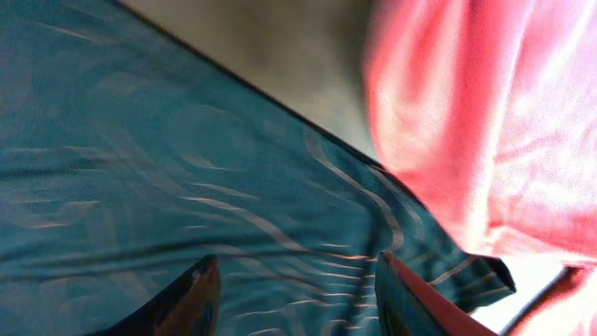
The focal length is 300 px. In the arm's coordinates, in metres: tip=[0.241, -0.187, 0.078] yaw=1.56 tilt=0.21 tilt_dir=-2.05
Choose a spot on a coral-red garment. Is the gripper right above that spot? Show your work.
Coral-red garment: pixel (481, 64)
Going straight down, the gripper lands at: (325, 176)
Offset right in the image ≈ 0.070 m
Offset up in the image ≈ 0.063 m
Image right, in the arm's axes = (cos(yaw), sin(yaw)) = (cos(1.56), sin(1.56)) = (0.011, 1.000)
Image up, in the arm's axes = (-sin(yaw), cos(yaw)) = (-1.000, 0.011)
Move = offset right * image right + offset up * image up = 0.070 * (0.011, 1.000) + 0.063 * (-1.000, 0.011) = (-0.062, 0.071) m
Target = tip + move = (0.241, -0.187) + (-0.062, 0.071) = (0.179, -0.116) m
Length of the move = sqrt((-0.062)^2 + 0.071^2) = 0.094 m
Lined up (within 0.02 m)? 0.094 >= 0.02, so no
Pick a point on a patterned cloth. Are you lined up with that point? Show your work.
Patterned cloth: pixel (164, 171)
Going straight down, the gripper lands at: (325, 176)
Offset right in the image ≈ -0.108 m
Offset up in the image ≈ -0.005 m
Image right, in the arm's axes = (cos(yaw), sin(yaw)) = (cos(1.56), sin(1.56)) = (0.011, 1.000)
Image up, in the arm's axes = (-sin(yaw), cos(yaw)) = (-1.000, 0.011)
Move = offset right * image right + offset up * image up = -0.108 * (0.011, 1.000) + (-0.005) * (-1.000, 0.011) = (0.004, -0.108) m
Target = tip + move = (0.241, -0.187) + (0.004, -0.108) = (0.245, -0.295) m
Length of the move = sqrt(0.004^2 + (-0.108)^2) = 0.108 m
Lined up (within 0.02 m)? 0.108 >= 0.02, so no
